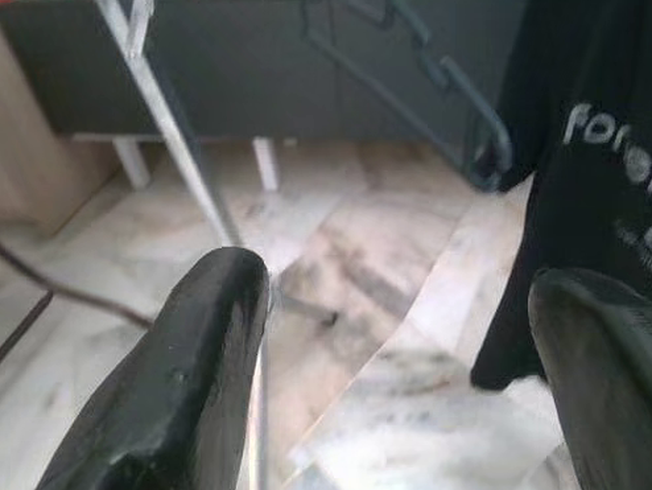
Question: Tell me how far it is between the surface at (573, 355) and the surface at (331, 246). I need it in centimeters. Leave out the unit.
Answer: 117.8

Question: Tell me how far it is between the surface at (62, 453) and the surface at (320, 8). I need it in centimeters. Leave out the unit.
Answer: 105.9

Question: Tell me how far it is between the surface at (335, 7) and the surface at (291, 373). I need it in centimeters. Leave out the unit.
Answer: 69.2

Question: Check which of the surface at (320, 8) and the surface at (573, 355) is farther from the camera.
Answer: surface at (320, 8)

